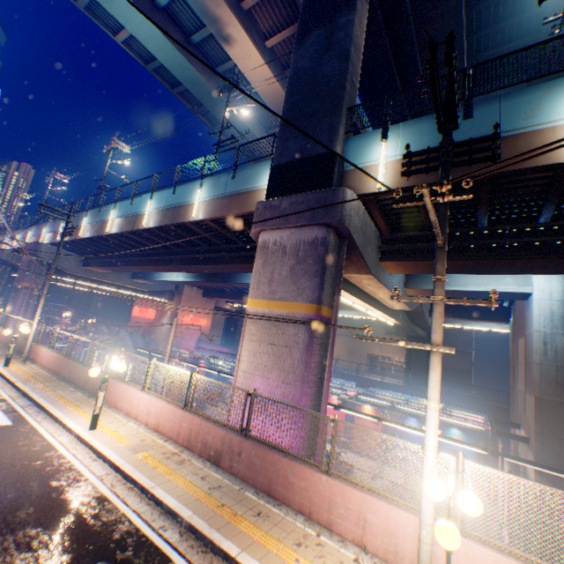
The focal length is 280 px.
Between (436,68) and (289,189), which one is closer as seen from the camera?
(436,68)

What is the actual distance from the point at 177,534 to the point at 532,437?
49.8ft

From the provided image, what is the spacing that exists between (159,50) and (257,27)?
7479 millimetres

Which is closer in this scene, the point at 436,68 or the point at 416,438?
the point at 436,68

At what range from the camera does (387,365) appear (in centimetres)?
4888

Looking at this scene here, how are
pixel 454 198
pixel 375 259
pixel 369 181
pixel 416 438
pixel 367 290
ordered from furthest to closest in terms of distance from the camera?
1. pixel 416 438
2. pixel 367 290
3. pixel 375 259
4. pixel 369 181
5. pixel 454 198

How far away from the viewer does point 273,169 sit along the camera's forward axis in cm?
1196

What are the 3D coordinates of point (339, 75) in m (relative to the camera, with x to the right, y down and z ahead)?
(2.31, -8.26, 11.27)

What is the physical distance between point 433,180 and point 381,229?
3.65m

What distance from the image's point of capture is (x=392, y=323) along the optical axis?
2369 cm

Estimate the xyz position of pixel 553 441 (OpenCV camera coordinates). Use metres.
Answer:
(11.73, 6.86, 12.16)

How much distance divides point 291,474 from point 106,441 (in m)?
5.76

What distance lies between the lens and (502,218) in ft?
34.6

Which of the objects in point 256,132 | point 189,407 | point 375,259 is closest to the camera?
point 189,407

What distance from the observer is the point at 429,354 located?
17.0 feet

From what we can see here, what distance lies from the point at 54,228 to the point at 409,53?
34.7 meters

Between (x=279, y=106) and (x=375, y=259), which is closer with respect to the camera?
(x=375, y=259)

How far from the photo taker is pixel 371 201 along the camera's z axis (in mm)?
10555

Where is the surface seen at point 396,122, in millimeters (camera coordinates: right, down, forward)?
(9826, -13696, 24281)

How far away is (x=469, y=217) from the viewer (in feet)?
35.6

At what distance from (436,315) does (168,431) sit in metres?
8.96

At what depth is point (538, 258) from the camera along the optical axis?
9719 mm

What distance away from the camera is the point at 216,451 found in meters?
8.13
